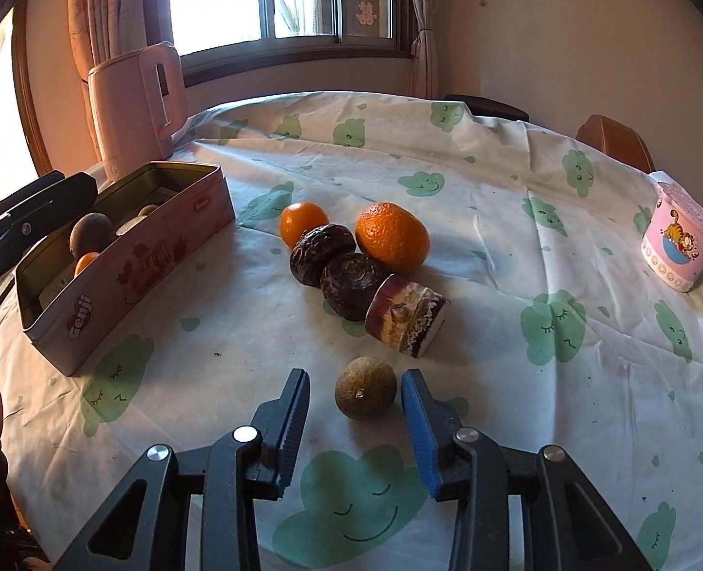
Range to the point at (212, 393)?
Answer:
13.0 cm.
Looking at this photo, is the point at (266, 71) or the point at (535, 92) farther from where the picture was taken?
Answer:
The point at (535, 92).
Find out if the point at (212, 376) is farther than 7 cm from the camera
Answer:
Yep.
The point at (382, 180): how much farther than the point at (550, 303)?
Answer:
12.3 cm.
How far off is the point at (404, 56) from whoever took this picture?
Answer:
169.4 cm.
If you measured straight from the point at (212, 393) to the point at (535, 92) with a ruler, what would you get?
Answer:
254.2 cm.
